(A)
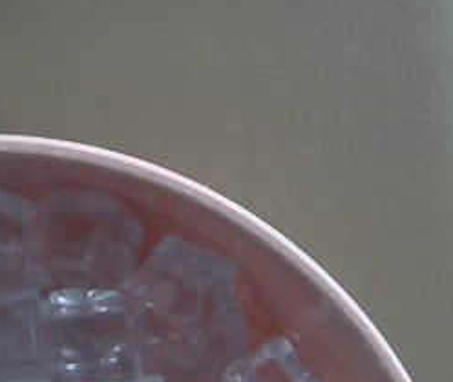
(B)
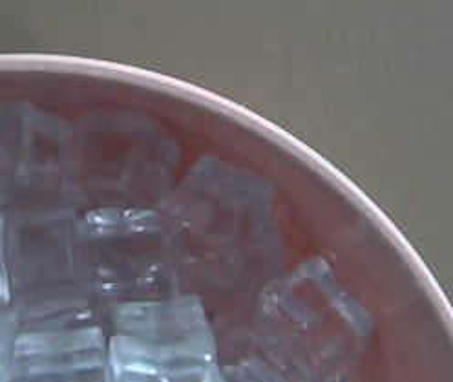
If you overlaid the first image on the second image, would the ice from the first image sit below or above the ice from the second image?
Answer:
below
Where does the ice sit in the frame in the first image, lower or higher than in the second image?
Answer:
lower
